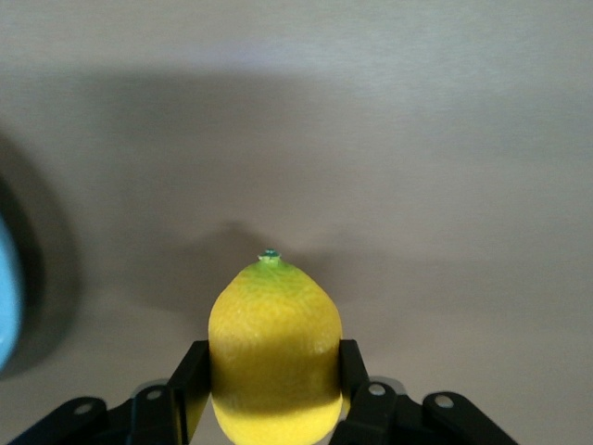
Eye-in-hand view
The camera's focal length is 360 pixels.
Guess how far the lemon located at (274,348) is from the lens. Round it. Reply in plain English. The camera is 0.14 m from the lemon located at (274,348).
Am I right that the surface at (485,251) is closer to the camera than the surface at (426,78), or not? no
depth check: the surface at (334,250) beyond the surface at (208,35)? yes
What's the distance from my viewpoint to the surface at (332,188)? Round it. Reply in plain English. The depth is 0.19 m.
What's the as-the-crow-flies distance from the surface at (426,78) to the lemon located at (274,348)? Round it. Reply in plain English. Roughly 0.14 m in a straight line.
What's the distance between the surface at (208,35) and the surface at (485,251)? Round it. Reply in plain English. approx 0.19 m
